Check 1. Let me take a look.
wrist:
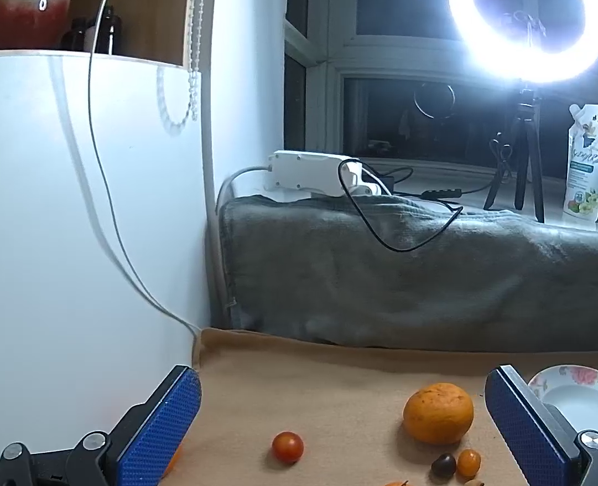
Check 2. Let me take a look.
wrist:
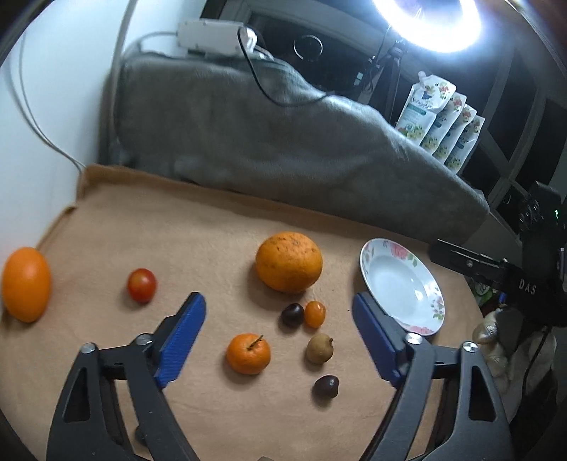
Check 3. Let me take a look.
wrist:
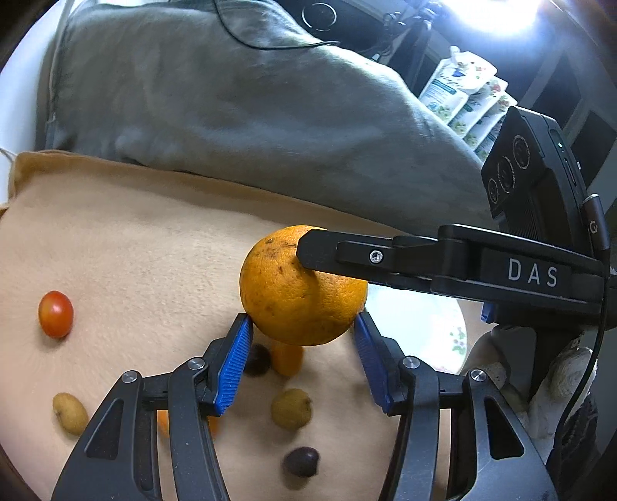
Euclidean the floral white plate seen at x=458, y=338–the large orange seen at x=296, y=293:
10 inches.
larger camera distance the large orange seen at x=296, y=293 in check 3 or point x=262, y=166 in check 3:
Point x=262, y=166 in check 3.
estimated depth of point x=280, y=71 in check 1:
26 inches.
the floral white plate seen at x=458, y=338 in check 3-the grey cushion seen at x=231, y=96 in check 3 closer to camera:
The grey cushion.
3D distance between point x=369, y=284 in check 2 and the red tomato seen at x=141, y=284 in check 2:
10 inches.
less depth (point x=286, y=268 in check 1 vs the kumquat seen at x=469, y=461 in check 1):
The kumquat seen at x=469, y=461 in check 1.
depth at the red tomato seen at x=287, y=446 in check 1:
11 inches.
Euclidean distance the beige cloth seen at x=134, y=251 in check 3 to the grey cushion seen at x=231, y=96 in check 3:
6 inches.
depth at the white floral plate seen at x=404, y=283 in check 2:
12 inches.
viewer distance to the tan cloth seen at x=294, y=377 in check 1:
16 inches.
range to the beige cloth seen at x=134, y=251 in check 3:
6 inches.
